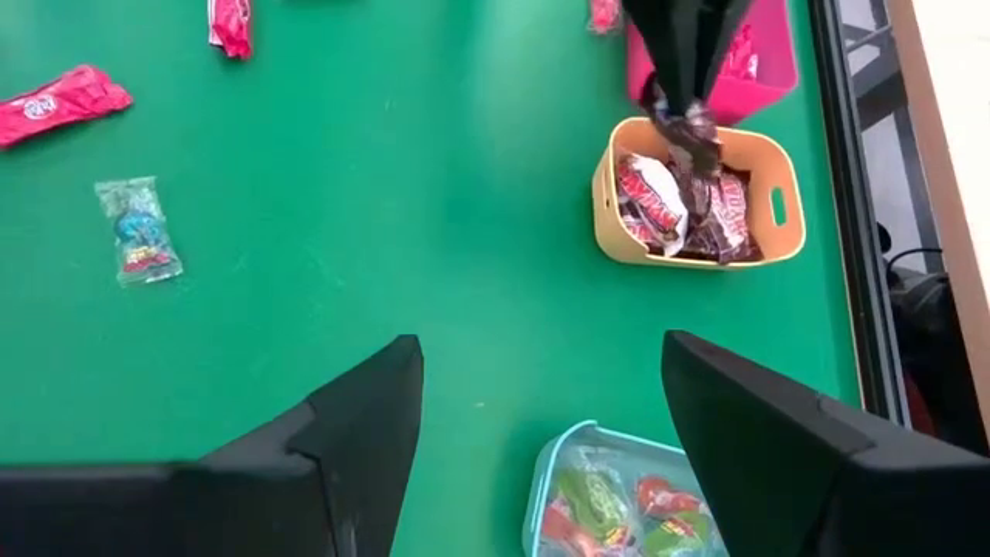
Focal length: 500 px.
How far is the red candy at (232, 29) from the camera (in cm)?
35.5
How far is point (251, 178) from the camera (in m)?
0.36
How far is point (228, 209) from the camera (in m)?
0.35
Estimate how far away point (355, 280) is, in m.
0.35
